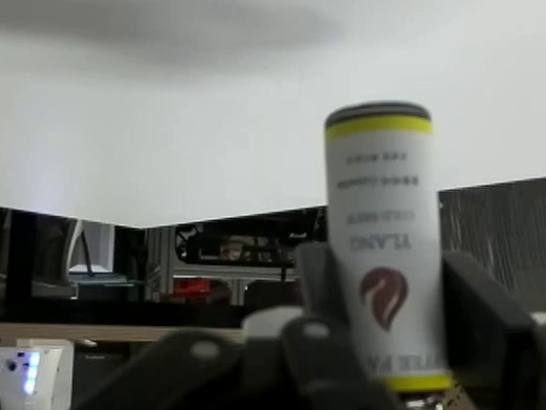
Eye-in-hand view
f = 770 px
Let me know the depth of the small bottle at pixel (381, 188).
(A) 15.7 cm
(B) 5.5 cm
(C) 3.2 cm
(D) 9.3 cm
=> A
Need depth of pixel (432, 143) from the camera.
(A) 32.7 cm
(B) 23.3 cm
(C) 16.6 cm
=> C
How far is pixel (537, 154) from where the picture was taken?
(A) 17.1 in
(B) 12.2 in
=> B
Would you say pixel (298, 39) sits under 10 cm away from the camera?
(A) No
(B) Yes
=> A
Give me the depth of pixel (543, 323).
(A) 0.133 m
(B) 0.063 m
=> A
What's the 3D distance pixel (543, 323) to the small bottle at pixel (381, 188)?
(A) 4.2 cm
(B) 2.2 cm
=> A
